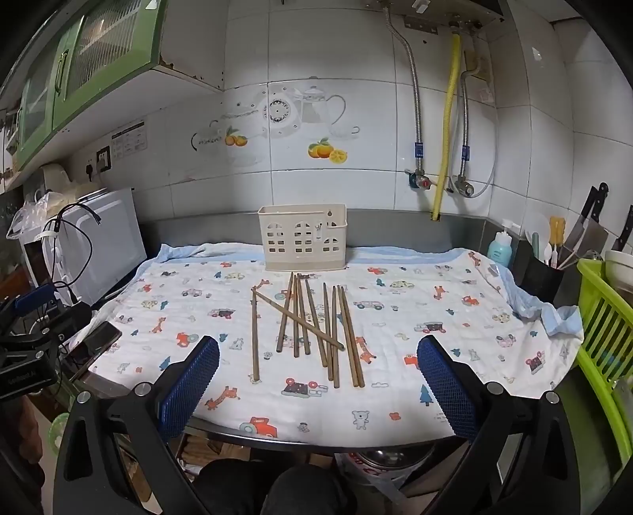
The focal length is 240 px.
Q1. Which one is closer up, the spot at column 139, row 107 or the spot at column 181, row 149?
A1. The spot at column 139, row 107 is closer.

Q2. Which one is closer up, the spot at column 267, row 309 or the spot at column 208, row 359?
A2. The spot at column 208, row 359 is closer.

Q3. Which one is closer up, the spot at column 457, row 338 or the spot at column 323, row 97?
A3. The spot at column 457, row 338 is closer.

